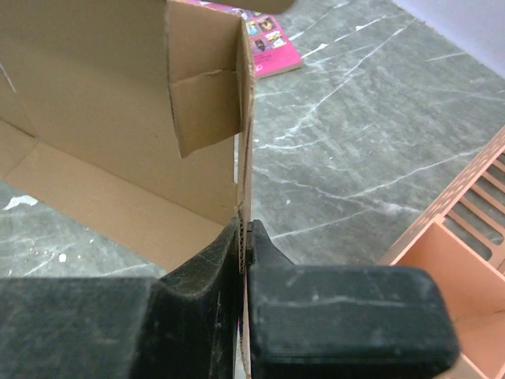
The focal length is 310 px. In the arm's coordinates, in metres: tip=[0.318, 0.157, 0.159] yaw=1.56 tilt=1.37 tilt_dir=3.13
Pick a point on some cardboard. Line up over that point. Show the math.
Cardboard: pixel (123, 114)
Going straight down, the gripper lands at: (251, 283)
Error right in the image ≈ -0.096 m
Error up in the image ≈ 0.099 m
Image right, in the arm's axes = (cos(yaw), sin(yaw)) = (cos(1.56), sin(1.56)) = (0.011, 1.000)
Image up, in the arm's axes = (-sin(yaw), cos(yaw)) = (-1.000, 0.011)
Move = error right × image right + error up × image up = -0.096 × (0.011, 1.000) + 0.099 × (-1.000, 0.011) = (-0.100, -0.095) m
New position = tip + move = (0.318, 0.157) + (-0.100, -0.095) = (0.218, 0.062) m
Distance to move = √((-0.100)² + (-0.095)²) = 0.138 m
Lined up before moving (within 0.02 m)? 0.138 ≥ 0.02, so no
